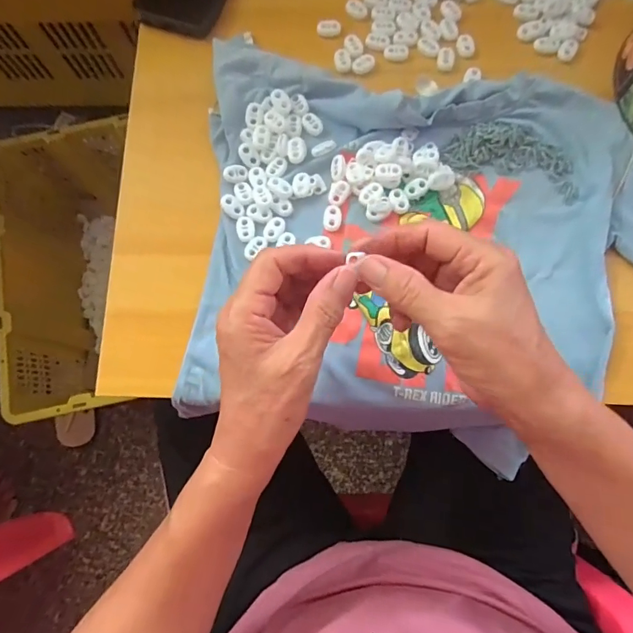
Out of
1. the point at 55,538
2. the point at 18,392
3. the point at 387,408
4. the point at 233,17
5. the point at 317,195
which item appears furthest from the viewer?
the point at 55,538

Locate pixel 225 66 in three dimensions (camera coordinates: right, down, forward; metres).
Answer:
(-0.082, -0.224, 0.387)

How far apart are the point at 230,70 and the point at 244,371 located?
0.967ft

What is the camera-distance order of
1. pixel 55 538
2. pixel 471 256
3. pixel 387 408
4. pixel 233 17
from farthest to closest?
pixel 55 538 → pixel 233 17 → pixel 387 408 → pixel 471 256

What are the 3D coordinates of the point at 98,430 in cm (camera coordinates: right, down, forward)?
(-42.7, 22.4, 84.6)

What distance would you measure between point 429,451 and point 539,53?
16.21 inches

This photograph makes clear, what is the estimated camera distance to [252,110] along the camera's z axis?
1.243ft

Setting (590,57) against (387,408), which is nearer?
(387,408)

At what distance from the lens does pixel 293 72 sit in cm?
38.4

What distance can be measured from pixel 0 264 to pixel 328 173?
0.585m

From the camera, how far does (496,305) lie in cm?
22.2

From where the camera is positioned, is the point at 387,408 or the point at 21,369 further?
the point at 21,369

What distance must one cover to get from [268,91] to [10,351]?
0.559 meters

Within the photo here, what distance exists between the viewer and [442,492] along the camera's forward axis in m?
0.469

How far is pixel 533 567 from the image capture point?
41.2cm

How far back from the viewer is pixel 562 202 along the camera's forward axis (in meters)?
0.368

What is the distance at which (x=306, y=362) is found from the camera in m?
0.234

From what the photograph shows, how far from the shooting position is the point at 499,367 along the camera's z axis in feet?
0.721

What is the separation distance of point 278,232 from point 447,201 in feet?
0.484

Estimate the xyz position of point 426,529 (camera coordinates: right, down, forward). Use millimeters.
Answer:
(119, 230, 465)

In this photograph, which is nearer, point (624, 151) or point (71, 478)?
point (624, 151)

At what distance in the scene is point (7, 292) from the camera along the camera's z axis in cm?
67.5

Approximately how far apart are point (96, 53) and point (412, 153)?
807 mm
